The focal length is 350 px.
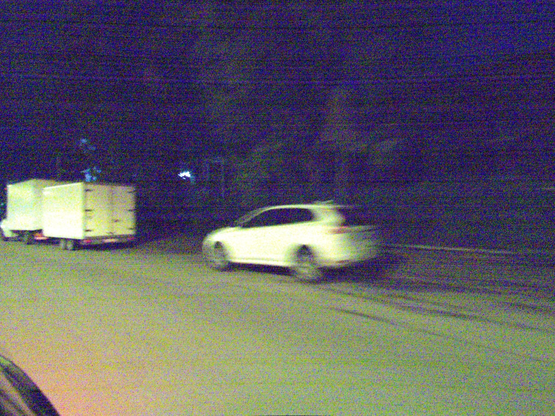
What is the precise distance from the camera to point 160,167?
62.0 ft

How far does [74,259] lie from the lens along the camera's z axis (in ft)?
39.8

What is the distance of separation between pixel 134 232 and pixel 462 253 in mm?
12962

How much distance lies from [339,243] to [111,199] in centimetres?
1145

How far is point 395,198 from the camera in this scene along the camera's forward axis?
1039cm

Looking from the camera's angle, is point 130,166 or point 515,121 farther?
point 130,166

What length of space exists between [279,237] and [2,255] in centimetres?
1244

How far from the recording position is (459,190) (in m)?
9.33

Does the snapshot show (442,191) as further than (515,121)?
No

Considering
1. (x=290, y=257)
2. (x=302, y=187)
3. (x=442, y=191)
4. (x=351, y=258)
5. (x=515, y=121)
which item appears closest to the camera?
(x=351, y=258)

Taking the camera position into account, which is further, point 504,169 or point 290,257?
point 504,169

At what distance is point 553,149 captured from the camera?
507 inches

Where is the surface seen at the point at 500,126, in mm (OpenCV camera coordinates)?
(9452, -3348, 14221)

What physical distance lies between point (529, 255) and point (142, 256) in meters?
12.0

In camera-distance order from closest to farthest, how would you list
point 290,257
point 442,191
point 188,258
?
1. point 290,257
2. point 442,191
3. point 188,258

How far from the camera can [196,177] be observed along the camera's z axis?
24010mm

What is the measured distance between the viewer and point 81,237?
14.0m

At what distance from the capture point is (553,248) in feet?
25.8

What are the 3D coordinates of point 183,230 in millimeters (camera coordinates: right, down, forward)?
(-5773, 1366, 21663)

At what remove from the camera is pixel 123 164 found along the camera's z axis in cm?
1939

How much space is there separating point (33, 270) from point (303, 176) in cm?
915

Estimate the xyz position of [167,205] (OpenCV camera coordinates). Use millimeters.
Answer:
(-5945, -126, 19171)

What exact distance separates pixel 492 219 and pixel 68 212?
50.8 feet
